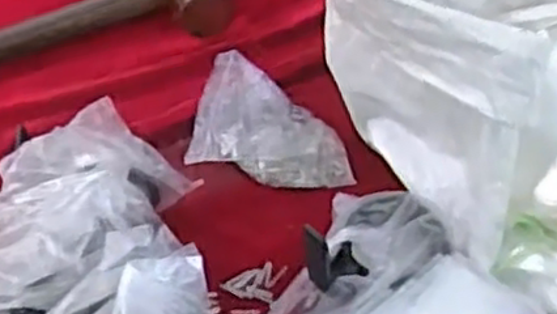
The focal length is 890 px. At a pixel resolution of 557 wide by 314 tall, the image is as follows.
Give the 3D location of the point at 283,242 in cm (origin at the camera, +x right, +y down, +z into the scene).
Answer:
(0.3, 6.2, 64.9)

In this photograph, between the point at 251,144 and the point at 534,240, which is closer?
the point at 534,240

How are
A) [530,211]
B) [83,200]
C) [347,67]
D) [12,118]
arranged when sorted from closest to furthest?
[83,200]
[530,211]
[347,67]
[12,118]

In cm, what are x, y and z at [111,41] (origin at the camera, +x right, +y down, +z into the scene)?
(-14.7, -10.2, 78.3)

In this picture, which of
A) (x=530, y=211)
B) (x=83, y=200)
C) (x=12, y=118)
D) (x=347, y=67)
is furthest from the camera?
(x=12, y=118)

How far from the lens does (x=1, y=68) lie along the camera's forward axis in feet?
2.525

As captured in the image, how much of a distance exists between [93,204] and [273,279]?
0.486 ft

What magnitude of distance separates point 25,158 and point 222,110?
17.2cm

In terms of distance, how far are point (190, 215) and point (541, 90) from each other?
268mm

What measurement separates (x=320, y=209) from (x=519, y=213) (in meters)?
0.147

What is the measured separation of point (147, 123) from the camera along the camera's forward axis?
71.6cm

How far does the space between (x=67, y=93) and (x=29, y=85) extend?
0.108 feet

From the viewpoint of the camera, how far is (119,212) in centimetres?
57.3

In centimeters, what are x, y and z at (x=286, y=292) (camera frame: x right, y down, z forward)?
(0.6, 9.2, 60.8)

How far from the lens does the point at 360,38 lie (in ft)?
2.124

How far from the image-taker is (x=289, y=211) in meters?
0.669

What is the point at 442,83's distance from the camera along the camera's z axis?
0.594 m

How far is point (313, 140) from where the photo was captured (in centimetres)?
69.4

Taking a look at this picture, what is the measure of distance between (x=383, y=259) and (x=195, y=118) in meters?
0.210

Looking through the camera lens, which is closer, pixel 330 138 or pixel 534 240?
pixel 534 240

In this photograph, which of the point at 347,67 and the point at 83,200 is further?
the point at 347,67

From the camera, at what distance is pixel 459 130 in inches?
25.02

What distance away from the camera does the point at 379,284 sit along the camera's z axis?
58.4cm
